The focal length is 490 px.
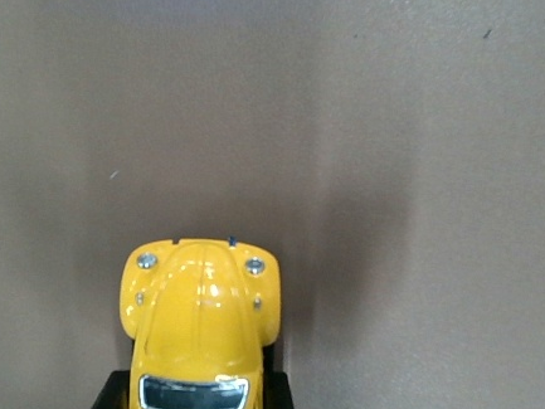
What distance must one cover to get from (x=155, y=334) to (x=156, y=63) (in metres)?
0.081

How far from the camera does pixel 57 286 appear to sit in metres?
0.163

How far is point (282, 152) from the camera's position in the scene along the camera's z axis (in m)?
0.149

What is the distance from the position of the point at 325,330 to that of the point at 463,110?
7.8 cm

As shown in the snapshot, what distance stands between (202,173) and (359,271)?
58 mm

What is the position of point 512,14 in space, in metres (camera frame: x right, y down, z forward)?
(0.065, -0.051, 0.138)

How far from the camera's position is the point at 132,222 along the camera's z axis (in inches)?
6.18

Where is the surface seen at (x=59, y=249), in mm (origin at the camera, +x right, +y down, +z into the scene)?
(-73, 15, 161)

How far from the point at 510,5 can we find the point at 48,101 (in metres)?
0.139

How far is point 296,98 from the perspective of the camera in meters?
0.147

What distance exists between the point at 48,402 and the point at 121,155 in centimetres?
9.7

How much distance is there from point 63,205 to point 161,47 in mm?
61

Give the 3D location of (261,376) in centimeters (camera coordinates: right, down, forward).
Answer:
(-0.3, 4.7, 13.2)

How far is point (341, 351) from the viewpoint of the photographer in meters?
0.158

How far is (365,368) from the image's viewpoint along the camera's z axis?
0.158 m

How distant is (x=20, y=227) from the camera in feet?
0.527

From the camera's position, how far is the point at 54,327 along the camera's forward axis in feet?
0.544

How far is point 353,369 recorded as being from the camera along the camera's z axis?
6.25 inches
